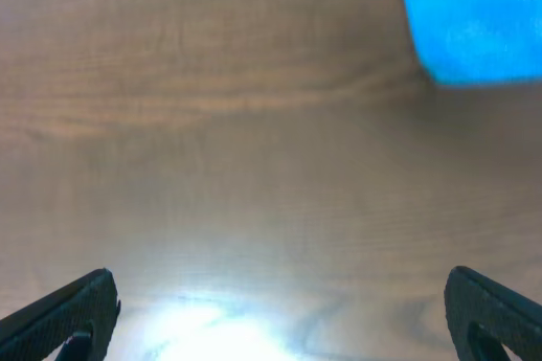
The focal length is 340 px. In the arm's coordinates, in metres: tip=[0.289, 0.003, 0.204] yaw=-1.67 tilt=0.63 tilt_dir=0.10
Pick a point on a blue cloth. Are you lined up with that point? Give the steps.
Blue cloth: pixel (502, 32)
Going straight down, the gripper lands at: (310, 254)
Offset right in the image: about 0.181 m
Offset up in the image: about 0.202 m
Image right, in the arm's axes = (cos(yaw), sin(yaw)) = (cos(-1.67), sin(-1.67)) = (-0.099, -0.995)
Image up, in the arm's axes = (-sin(yaw), cos(yaw)) = (0.995, -0.099)
Move = offset right * image right + offset up * image up = 0.181 * (-0.099, -0.995) + 0.202 * (0.995, -0.099) = (0.183, -0.200) m
Target = tip + move = (0.289, 0.003) + (0.183, -0.200) = (0.472, -0.197) m
Distance to move = sqrt(0.183^2 + (-0.200)^2) = 0.271 m
Lined up (within 0.02 m)? 0.271 >= 0.02, so no
